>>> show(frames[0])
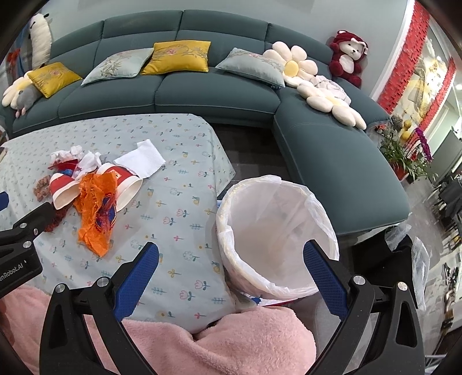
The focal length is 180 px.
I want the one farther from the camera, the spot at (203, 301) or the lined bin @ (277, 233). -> lined bin @ (277, 233)
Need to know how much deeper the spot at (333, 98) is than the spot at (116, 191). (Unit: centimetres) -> 71.0
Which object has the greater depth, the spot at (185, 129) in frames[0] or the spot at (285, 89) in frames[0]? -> spot at (285, 89) in frames[0]
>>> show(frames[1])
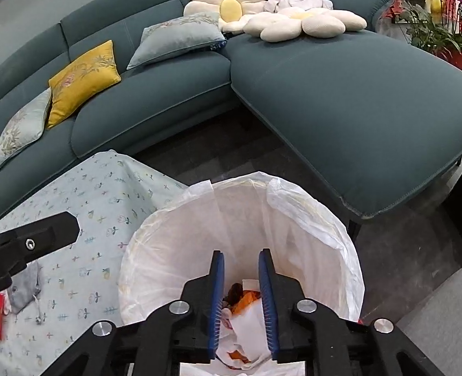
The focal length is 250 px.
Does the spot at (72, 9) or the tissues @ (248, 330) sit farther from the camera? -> spot at (72, 9)
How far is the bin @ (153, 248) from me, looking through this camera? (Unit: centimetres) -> 30.8
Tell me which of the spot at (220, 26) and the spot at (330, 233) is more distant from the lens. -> spot at (220, 26)
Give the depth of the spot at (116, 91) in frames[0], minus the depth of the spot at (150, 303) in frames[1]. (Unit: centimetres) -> 45.1
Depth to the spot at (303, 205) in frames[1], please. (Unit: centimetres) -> 28.2
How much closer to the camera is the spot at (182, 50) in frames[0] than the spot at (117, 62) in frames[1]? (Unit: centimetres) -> 29.1
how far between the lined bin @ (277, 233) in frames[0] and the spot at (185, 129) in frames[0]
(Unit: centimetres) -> 39.6
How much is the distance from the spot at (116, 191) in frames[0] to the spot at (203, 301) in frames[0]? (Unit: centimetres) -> 23.0
